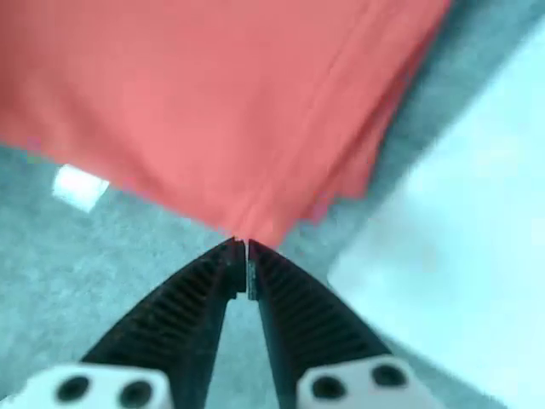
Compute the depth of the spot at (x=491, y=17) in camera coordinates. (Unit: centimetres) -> 13.3 cm
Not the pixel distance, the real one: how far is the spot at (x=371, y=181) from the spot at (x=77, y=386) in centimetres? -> 12.9 cm
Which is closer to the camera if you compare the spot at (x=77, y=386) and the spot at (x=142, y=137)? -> The spot at (x=77, y=386)
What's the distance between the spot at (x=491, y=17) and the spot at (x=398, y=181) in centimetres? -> 6.6 cm
